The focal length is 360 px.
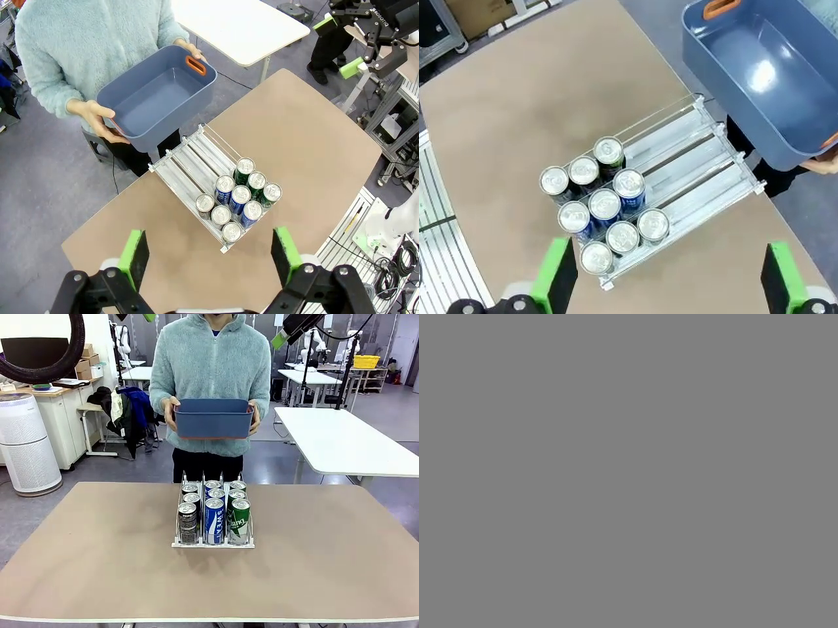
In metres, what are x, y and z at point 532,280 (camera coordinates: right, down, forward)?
(-0.196, 0.245, 0.665)

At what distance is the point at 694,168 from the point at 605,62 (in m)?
0.332

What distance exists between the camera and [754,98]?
0.522m

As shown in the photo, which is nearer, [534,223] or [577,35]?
[534,223]

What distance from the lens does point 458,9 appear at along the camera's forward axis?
170.4 cm

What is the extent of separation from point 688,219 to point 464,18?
5.888 ft

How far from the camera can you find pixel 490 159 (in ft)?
2.483

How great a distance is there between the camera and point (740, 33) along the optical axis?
22.19 inches

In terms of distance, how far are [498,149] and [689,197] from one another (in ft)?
1.426

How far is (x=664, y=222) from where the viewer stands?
0.551 m

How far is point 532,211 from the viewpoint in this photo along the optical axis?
28.02 inches

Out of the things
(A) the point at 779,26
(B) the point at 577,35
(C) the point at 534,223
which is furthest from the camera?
(B) the point at 577,35

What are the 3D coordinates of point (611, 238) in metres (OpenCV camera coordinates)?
(-0.029, 0.129, 0.546)

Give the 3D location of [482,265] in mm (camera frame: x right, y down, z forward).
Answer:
(-310, 226, 678)

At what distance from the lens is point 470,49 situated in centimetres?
193.9

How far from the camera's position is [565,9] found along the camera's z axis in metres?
0.893

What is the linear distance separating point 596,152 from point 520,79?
345 mm

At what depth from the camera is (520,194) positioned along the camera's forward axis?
725 millimetres

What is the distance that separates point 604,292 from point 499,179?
329 mm

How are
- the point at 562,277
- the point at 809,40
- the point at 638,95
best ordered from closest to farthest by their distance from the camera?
1. the point at 562,277
2. the point at 809,40
3. the point at 638,95

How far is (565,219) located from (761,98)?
1.202 ft

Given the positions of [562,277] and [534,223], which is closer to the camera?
[562,277]

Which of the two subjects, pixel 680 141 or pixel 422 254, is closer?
pixel 680 141
